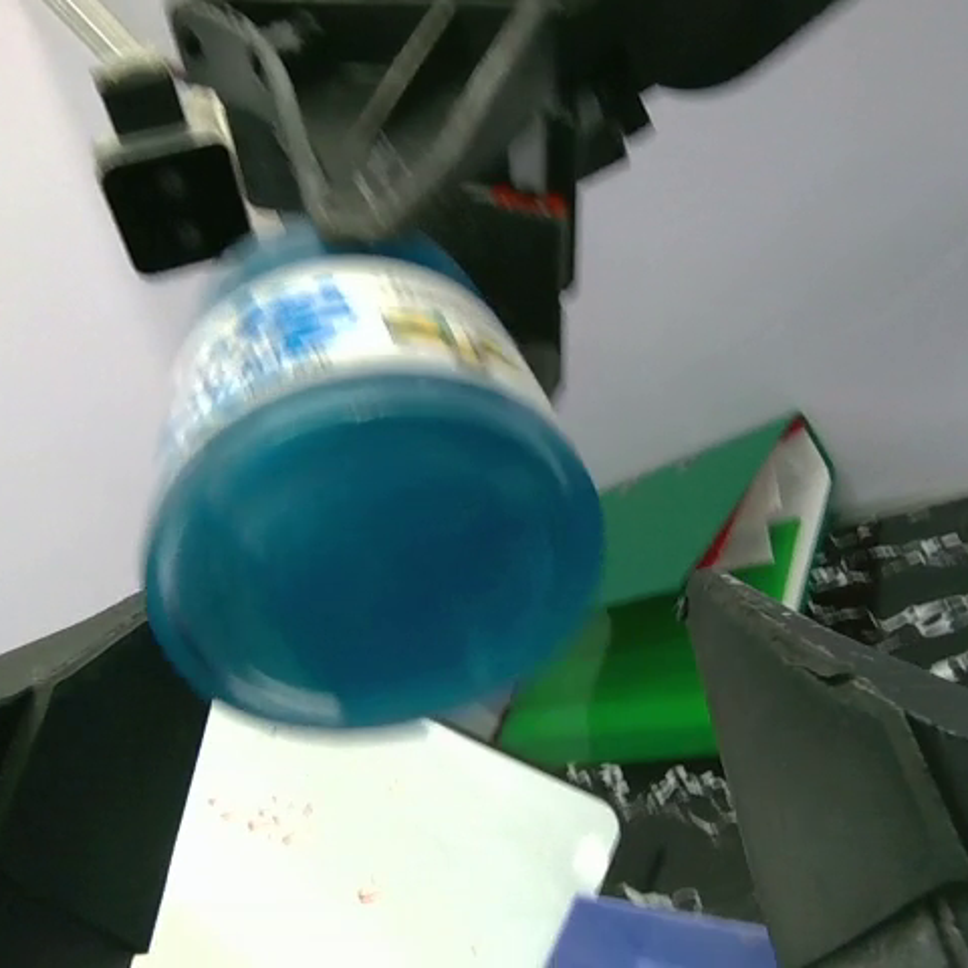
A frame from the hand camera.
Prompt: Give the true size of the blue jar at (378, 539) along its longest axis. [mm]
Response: About 83 mm

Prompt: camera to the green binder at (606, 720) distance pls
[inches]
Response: About 28 in

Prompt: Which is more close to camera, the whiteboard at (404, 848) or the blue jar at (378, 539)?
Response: The blue jar

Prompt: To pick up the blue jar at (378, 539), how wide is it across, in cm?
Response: About 6 cm

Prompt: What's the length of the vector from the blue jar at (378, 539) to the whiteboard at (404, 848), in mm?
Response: About 539 mm

